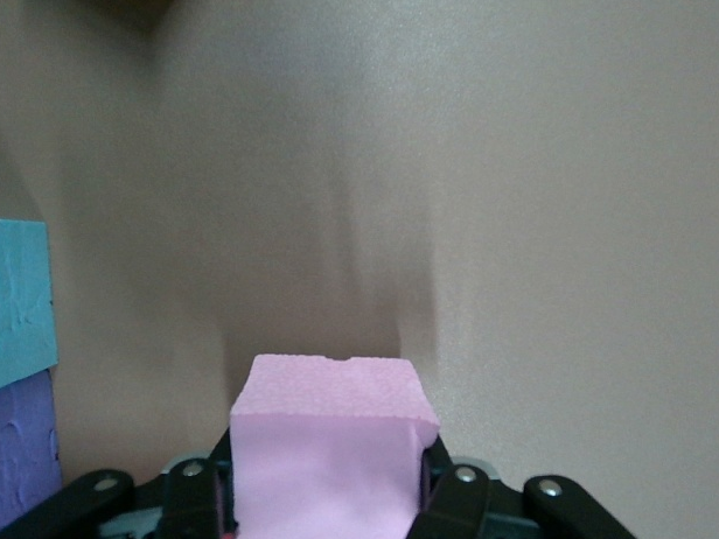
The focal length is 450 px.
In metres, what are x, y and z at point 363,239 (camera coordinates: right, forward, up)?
(0.002, 0.185, 0.012)

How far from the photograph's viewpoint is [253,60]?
180 millimetres

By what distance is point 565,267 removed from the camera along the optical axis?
188 millimetres

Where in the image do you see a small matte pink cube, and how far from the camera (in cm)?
(327, 440), 12.5 cm

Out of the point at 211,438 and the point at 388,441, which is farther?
the point at 211,438

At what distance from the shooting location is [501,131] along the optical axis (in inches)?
7.25

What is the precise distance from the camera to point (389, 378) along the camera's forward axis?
157 millimetres

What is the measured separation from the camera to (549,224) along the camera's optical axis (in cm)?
18.7

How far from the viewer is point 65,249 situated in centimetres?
18.2

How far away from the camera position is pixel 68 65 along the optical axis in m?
0.179

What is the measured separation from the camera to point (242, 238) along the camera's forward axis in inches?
7.22

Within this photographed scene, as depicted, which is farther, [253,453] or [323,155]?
[323,155]

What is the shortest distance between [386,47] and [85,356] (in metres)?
0.175

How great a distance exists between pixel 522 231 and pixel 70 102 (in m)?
0.189

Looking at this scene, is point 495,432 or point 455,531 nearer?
point 455,531

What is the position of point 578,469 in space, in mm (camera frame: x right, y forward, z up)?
(95, 193, -87)

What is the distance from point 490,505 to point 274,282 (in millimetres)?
114

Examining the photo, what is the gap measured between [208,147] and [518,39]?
0.133 metres
